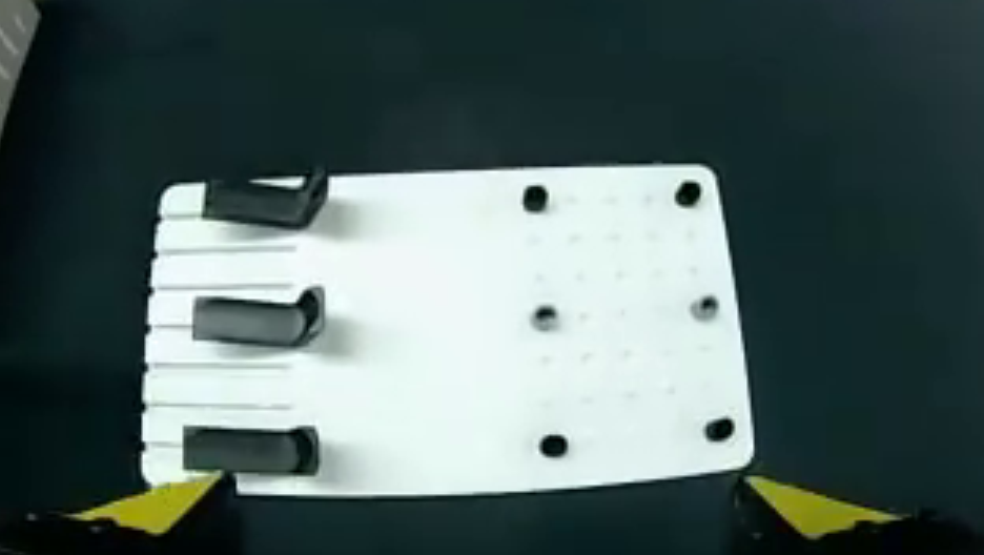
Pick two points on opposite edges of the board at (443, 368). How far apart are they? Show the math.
Real size ≈ 16.0 cm
Edge pixels: (436, 171), (449, 495)
Size in pixels = √((449 − 436)² + (495 − 171)²) = 324 px
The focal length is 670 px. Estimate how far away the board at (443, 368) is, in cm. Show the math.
Depth = focal length × real size / size in pixels = 670 × 16.0 / 324 = 33.1 cm
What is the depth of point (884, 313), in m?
0.326
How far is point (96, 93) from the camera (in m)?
0.367
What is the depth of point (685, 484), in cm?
29.6
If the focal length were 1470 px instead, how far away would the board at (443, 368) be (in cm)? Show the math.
Depth = focal length × real size / size in pixels = 1470 × 16.0 / 324 = 72.6 cm
